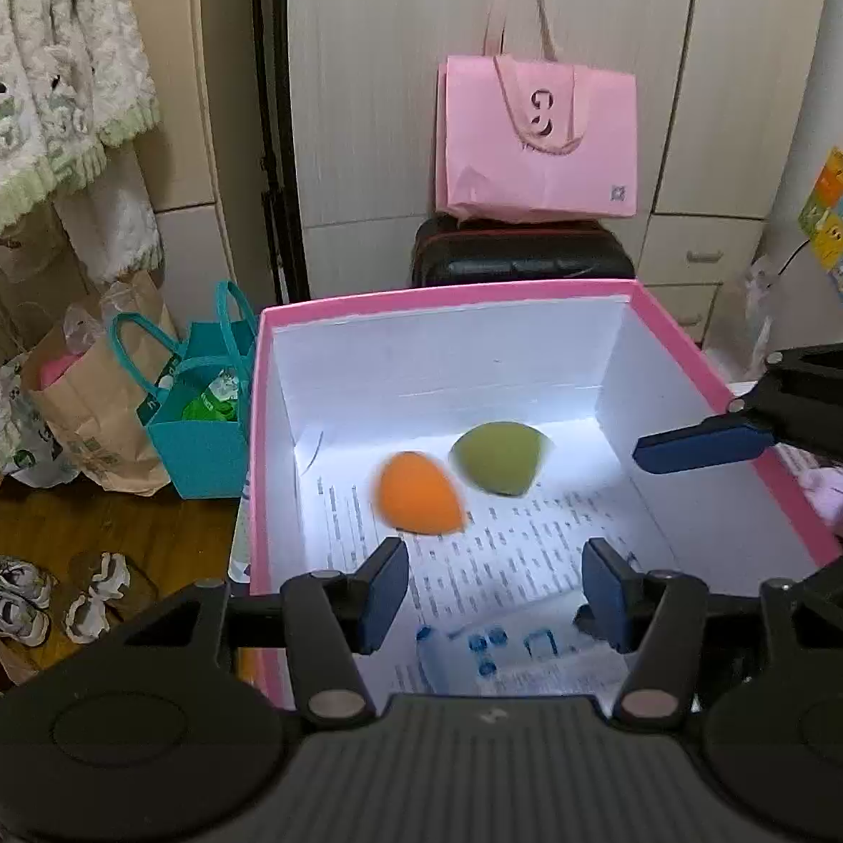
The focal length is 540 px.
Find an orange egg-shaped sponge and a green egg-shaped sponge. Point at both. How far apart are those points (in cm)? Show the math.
Orange egg-shaped sponge: pixel (417, 498), depth ≈ 29.2 cm
Green egg-shaped sponge: pixel (497, 456), depth ≈ 31.7 cm
Gap in the image plane ≈ 4.9 cm
Depth gap = 31.7 - 29.2 = 2.5 cm
Total distance = √(gap in the image plane² + depth gap²) = √(4.9² + 2.5²) = 5.5 cm
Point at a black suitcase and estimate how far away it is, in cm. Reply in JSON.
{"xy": [477, 249], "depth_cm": 79.0}
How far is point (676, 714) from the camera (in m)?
0.056
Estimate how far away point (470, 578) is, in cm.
26.9
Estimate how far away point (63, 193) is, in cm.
52.8
